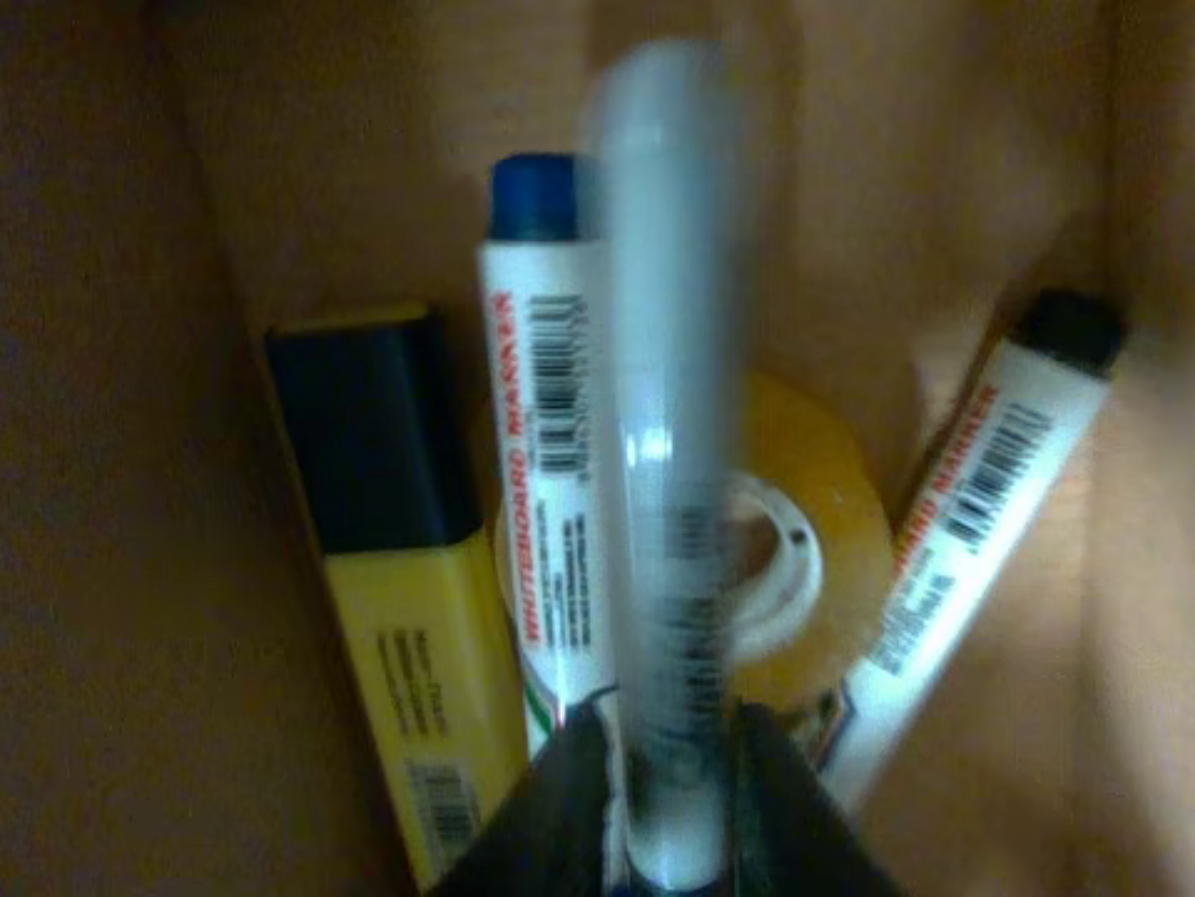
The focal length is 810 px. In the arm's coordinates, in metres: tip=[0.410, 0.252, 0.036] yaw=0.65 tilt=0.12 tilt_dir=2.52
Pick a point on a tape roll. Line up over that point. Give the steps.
Tape roll: pixel (807, 596)
Spot straight below the gripper: (673, 742)
Offset right in the picture ≈ 0.019 m
Offset up in the picture ≈ 0.005 m
Picture right, in the arm's axes = (cos(yaw), sin(yaw)) = (cos(0.65), sin(0.65)) = (0.796, 0.605)
Picture up, in the arm's axes = (-sin(yaw), cos(yaw)) = (-0.605, 0.796)
Move = offset right × picture right + offset up × picture up = 0.019 × (0.796, 0.605) + 0.005 × (-0.605, 0.796) = (0.012, 0.015) m
Target = tip + move = (0.410, 0.252) + (0.012, 0.015) = (0.422, 0.267) m
Length of the move = √(0.012² + 0.015²) = 0.019 m
Lined up already (within 0.02 m)? 0.019 < 0.02, so yes
